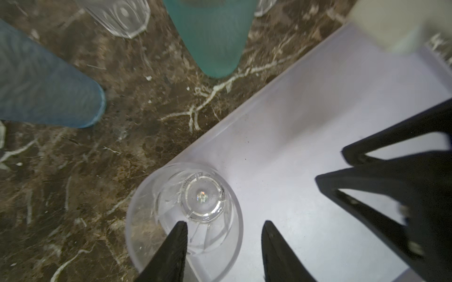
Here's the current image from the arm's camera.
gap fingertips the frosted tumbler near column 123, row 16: 10 inches
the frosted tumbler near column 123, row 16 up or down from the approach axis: up
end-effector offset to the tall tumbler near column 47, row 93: left by 6 inches; up by 2 inches; forward by 4 inches
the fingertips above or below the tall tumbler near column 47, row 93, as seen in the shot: below
